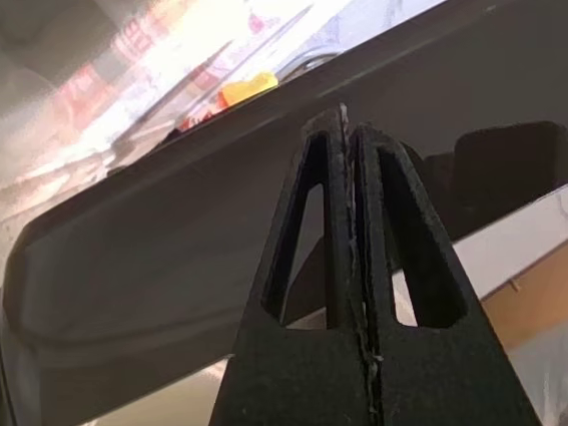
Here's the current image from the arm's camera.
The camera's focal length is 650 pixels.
1. Camera-to-point at column 123, row 326 range in cm? Reply in plain English.
16.5 cm from the camera.
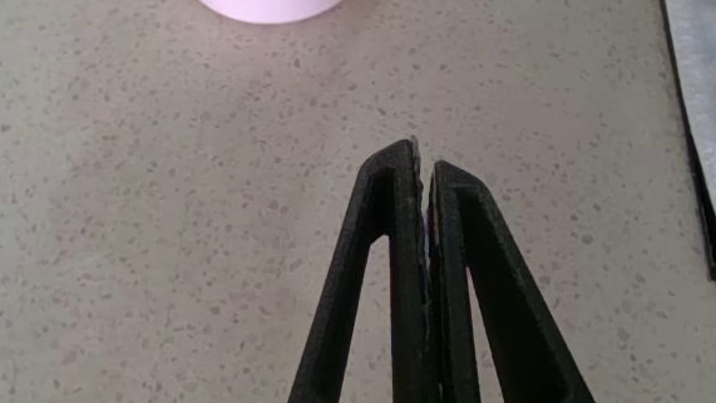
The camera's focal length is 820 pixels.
2. Camera-to-point at column 304, row 285 range in cm? Reply in plain English.
34.0 cm from the camera.
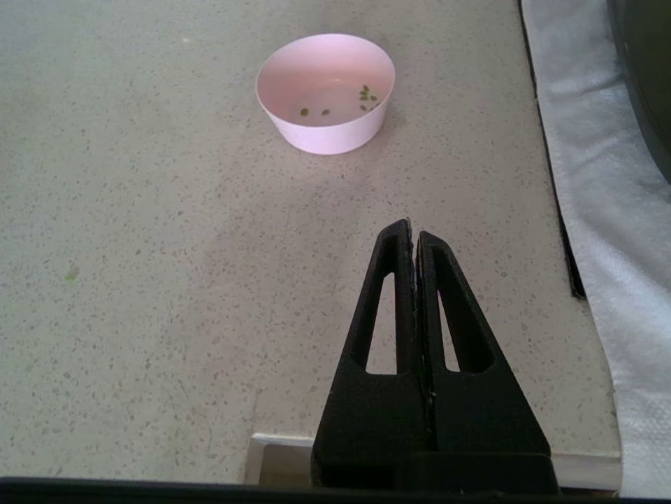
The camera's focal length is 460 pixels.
3. Camera-to-point at column 583, row 288 range in cm? Reply in plain English.
32.2 cm from the camera.
